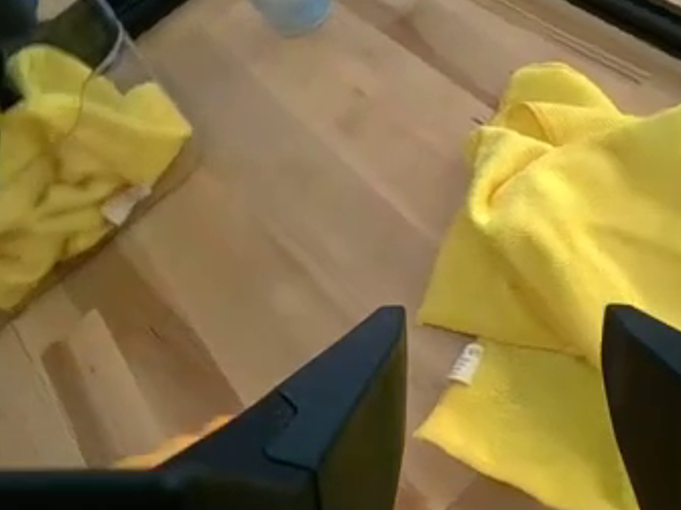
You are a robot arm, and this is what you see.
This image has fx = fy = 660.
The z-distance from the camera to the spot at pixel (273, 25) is 51.0 cm.
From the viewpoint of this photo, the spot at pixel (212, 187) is 46.7 cm away.
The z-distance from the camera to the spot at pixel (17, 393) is 44.6 cm.
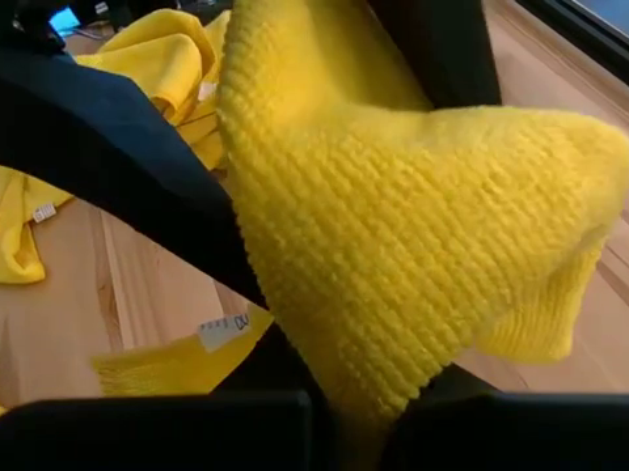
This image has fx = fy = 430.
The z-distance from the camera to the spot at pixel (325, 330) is 6.9 cm.
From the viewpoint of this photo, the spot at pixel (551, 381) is 28.5 cm away.
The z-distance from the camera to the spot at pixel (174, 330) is 34.4 cm.
